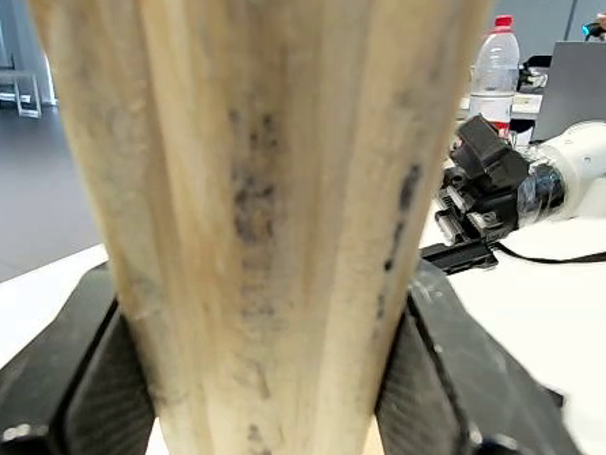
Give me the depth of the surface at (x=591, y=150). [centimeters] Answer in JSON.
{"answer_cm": 30.2}

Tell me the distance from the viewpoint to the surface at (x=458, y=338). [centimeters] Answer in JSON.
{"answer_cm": 6.2}

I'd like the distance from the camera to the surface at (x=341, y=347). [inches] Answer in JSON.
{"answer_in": 2.5}

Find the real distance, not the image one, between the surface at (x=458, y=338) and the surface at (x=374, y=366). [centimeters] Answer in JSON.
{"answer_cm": 1.5}

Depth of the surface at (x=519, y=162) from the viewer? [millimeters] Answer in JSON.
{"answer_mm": 272}

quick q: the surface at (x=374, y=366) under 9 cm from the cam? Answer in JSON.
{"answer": true}

